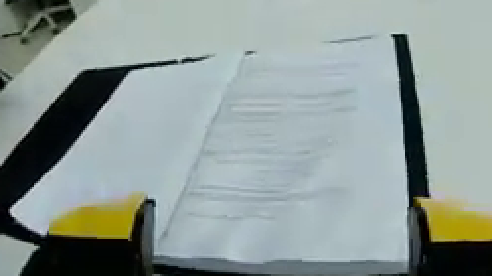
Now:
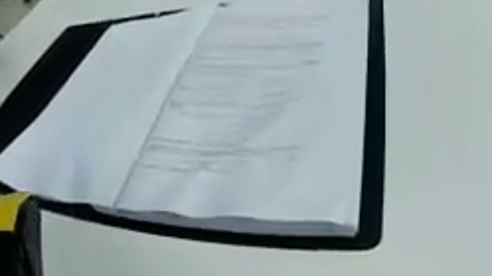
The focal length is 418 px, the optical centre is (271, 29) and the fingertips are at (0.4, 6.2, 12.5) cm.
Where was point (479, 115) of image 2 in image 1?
out of view
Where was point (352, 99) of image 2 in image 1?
[390, 143]
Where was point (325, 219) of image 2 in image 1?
[374, 259]
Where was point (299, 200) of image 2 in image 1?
[349, 242]
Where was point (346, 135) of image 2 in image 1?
[389, 177]
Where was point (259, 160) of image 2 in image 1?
[306, 205]
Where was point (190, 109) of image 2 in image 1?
[228, 156]
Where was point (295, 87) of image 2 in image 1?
[333, 133]
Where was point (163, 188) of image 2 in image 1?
[207, 234]
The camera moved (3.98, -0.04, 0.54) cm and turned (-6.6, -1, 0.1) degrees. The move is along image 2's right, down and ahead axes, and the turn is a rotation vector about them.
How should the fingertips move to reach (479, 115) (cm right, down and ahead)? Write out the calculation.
Same point in image 1: out of view, so can't triangulate
Depth ≈ 28.7 cm
Right of the camera ≈ 15.9 cm
Down from the camera ≈ 6.6 cm
From the fingertips = (right, down, depth) − fingertips = (15.9, 6.6, 28.7) − (0.4, 6.2, 12.5) = (15.5, 0.4, 16.2) cm
Is that point where the fingertips would close? no
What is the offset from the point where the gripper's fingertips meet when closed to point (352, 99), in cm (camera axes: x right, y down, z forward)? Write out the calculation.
Same point in image 1: (390, 143)
Lens distortion: too large to triangulate
Depth ≈ 32.5 cm
Right of the camera ≈ 6.4 cm
Down from the camera ≈ 5.6 cm
From the fingertips = (right, down, depth) − fingertips = (6.4, 5.6, 32.5) − (0.4, 6.2, 12.5) = (6.0, -0.6, 20.0) cm
Is that point where the fingertips would close? no
